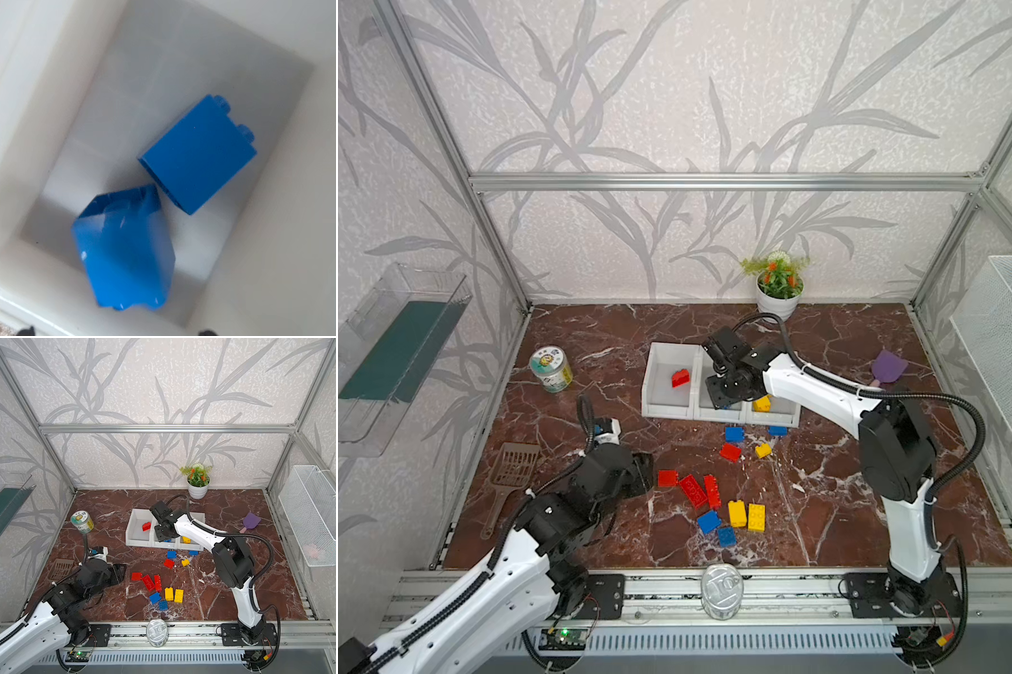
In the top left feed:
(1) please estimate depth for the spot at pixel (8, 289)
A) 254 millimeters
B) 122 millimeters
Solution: B)
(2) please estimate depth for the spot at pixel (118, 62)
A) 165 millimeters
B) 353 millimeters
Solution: A)
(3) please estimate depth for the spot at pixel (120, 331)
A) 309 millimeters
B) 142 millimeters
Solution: B)
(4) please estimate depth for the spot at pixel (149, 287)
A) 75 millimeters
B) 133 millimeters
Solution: B)
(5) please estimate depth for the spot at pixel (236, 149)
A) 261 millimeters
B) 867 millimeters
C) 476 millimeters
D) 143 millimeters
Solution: D)
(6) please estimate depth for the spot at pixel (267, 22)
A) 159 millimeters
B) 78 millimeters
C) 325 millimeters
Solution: A)
